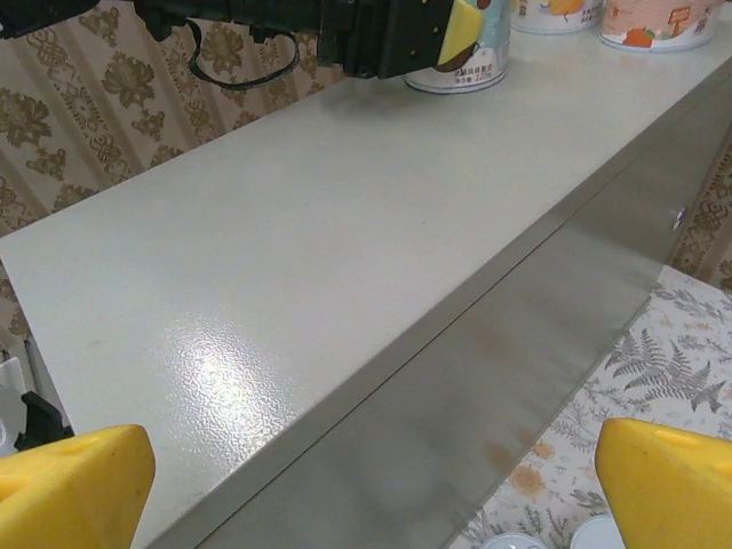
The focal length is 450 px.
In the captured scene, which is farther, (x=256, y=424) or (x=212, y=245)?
(x=212, y=245)

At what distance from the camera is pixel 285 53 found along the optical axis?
2.361ft

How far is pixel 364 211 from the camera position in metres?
0.22

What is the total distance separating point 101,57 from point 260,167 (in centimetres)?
46.3

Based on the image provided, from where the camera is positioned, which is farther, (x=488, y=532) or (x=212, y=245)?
(x=488, y=532)

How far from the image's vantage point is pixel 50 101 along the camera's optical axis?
55.4 centimetres

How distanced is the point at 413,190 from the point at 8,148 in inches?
22.96

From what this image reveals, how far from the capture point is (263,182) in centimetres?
25.2

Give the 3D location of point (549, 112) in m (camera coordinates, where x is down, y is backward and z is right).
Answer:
(-0.098, -0.269, 0.109)

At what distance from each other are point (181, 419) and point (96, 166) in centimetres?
61.1

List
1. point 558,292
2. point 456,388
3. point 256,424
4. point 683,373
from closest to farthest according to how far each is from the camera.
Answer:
point 256,424
point 456,388
point 558,292
point 683,373

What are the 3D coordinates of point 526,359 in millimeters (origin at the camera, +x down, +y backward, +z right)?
(57, -296, 105)

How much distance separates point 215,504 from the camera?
5.25 inches

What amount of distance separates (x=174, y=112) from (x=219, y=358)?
608 millimetres

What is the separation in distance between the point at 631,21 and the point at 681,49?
39 mm

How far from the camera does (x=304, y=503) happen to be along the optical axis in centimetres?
17.3

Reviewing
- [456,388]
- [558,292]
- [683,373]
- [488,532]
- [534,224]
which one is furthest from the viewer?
[683,373]

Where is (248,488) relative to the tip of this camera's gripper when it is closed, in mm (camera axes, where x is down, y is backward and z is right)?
(33, -48, -40)

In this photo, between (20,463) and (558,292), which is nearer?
(20,463)

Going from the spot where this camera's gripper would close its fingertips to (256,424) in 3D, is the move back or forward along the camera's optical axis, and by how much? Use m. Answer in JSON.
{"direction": "forward", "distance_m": 0.049}

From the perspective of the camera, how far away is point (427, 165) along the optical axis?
244 millimetres

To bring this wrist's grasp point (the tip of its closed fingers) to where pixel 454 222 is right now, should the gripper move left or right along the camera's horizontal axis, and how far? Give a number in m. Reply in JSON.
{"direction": "right", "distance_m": 0.038}

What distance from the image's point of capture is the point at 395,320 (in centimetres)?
16.7

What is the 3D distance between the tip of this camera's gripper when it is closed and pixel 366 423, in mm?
86

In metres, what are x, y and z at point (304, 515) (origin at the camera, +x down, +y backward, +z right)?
(0.097, -0.178, -0.026)

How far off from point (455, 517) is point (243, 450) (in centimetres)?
30.3

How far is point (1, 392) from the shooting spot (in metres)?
0.39
